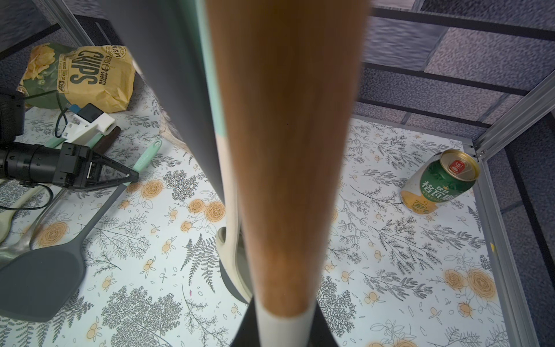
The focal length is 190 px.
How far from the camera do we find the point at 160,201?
0.391 metres

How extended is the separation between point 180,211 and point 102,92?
38.6 cm

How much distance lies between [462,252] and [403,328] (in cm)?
17.3

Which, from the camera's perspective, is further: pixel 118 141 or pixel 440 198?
pixel 118 141

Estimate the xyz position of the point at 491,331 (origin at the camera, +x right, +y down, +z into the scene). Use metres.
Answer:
(0.311, 0.214, 0.284)

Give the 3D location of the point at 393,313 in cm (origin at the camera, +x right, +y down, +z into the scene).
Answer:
(17.3, 19.7, 29.6)

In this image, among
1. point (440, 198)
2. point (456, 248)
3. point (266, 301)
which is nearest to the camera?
point (266, 301)

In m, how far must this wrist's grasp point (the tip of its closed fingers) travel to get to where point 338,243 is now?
0.281

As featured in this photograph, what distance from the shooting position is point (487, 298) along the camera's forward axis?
30.6 cm

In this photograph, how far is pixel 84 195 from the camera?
1.306 ft

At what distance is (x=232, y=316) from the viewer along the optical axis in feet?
0.963

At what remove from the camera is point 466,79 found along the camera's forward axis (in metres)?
0.416

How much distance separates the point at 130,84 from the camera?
528 mm

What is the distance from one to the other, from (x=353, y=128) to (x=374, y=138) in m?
0.055

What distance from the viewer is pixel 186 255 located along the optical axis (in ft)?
1.112

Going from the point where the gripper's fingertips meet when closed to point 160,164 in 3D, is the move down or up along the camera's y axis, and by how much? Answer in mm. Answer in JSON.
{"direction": "up", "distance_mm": 73}

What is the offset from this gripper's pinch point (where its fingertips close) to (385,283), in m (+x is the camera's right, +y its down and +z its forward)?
(0.170, 0.114, 0.221)

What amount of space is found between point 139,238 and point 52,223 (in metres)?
0.179

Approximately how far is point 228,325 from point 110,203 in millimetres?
311

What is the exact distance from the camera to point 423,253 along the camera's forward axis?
34.1 centimetres

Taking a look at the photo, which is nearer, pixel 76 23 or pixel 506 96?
pixel 506 96

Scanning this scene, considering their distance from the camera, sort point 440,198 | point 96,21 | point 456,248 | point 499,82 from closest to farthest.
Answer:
point 440,198, point 456,248, point 499,82, point 96,21

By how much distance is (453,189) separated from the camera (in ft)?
0.973

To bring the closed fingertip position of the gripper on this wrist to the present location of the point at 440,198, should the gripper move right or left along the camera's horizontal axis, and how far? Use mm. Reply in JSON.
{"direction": "right", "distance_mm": 261}

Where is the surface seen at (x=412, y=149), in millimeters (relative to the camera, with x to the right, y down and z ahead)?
(314, -56, 463)

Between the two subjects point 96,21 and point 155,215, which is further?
point 96,21

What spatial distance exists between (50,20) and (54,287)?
27.96 inches
